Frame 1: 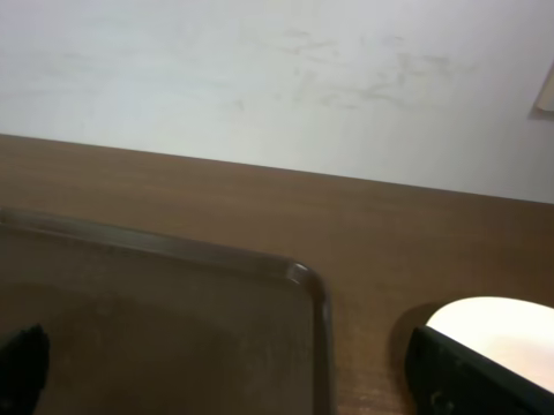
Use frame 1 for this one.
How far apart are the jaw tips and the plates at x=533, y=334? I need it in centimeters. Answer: 35.2
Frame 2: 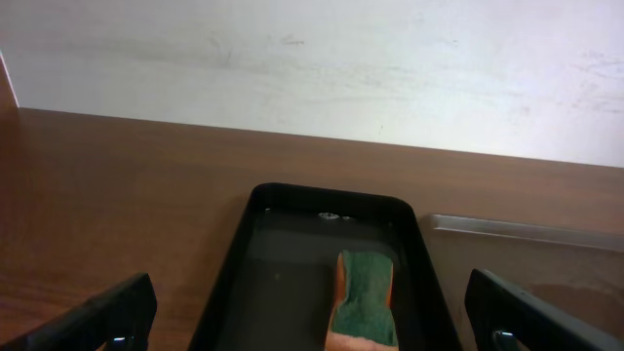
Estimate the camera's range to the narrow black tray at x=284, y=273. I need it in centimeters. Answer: 31.3
